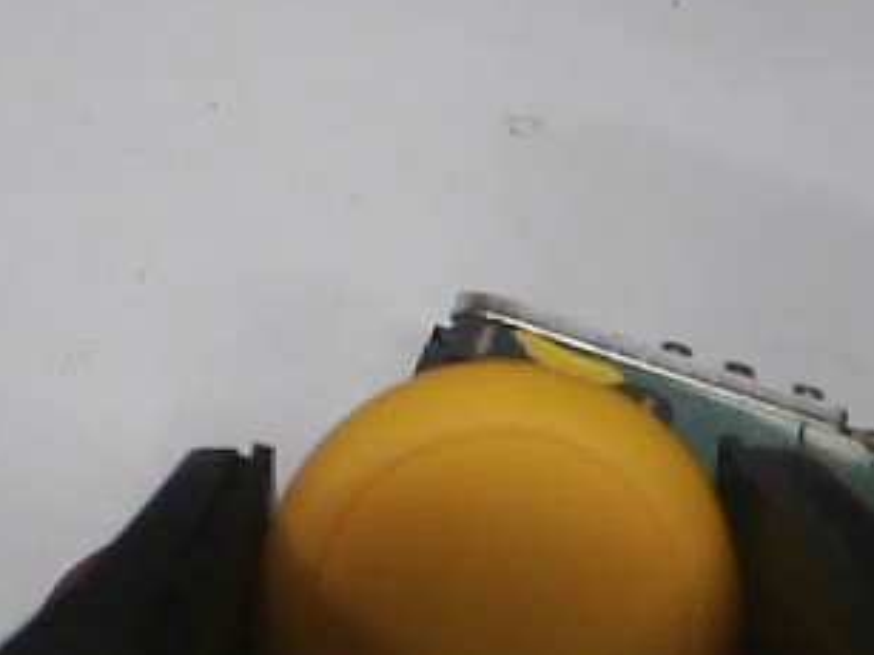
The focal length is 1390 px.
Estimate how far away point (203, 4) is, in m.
0.37
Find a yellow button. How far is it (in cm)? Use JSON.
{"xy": [502, 613], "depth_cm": 10.6}
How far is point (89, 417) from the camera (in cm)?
33.4
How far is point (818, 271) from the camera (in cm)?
35.7
